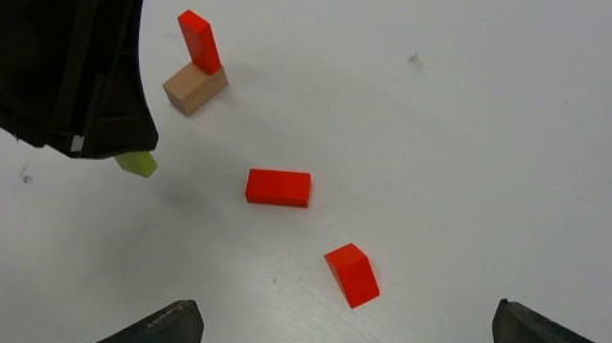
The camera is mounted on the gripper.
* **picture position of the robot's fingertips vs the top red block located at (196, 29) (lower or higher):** Lower
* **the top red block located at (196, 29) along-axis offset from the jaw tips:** 300 millimeters
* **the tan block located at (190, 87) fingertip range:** 348 millimeters
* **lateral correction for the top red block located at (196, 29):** Left
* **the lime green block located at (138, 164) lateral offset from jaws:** Left by 150 millimeters
